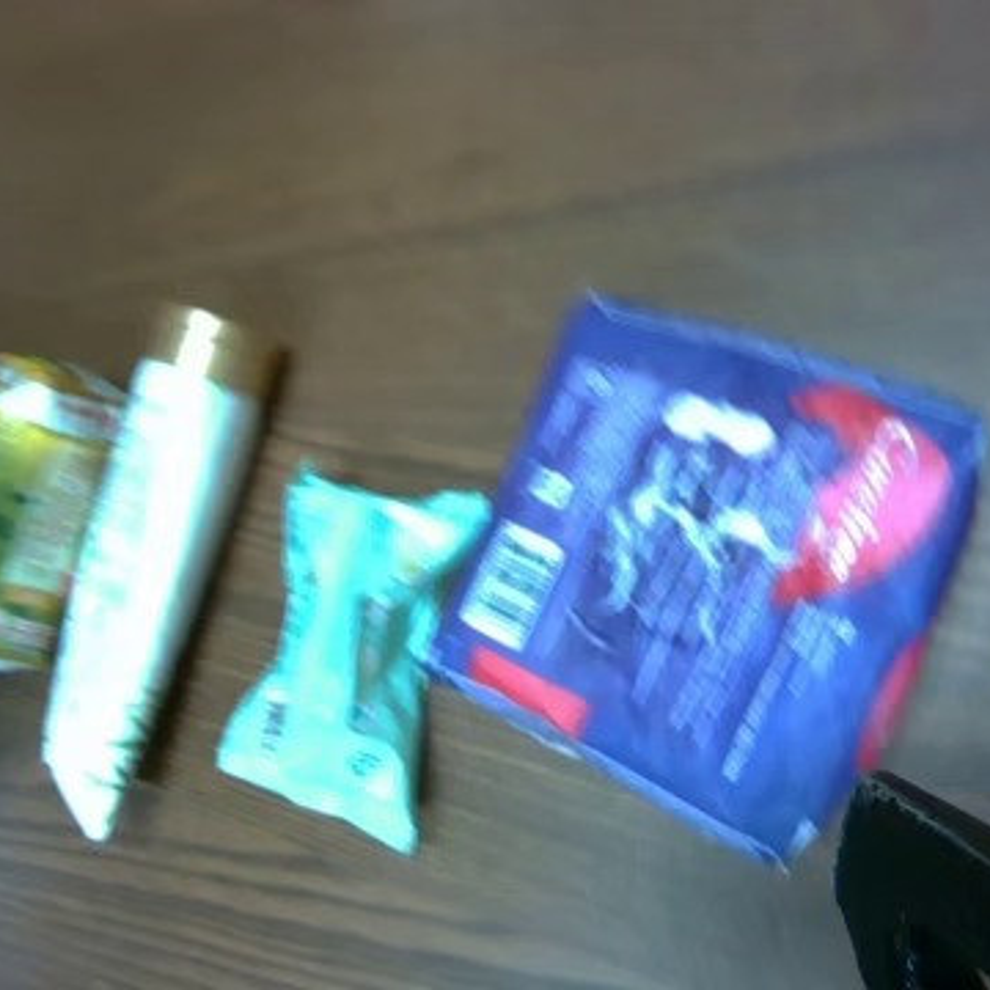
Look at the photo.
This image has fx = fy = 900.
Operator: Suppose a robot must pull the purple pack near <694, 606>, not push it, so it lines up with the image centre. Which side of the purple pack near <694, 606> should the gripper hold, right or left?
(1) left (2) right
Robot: (1) left
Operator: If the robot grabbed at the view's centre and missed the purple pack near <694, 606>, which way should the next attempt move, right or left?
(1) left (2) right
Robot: (2) right
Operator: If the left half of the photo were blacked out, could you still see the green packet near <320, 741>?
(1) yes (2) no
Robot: (2) no
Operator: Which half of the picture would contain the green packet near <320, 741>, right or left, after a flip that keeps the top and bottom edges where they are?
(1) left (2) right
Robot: (2) right
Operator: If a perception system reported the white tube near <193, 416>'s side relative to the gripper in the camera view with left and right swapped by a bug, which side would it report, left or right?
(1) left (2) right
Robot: (2) right
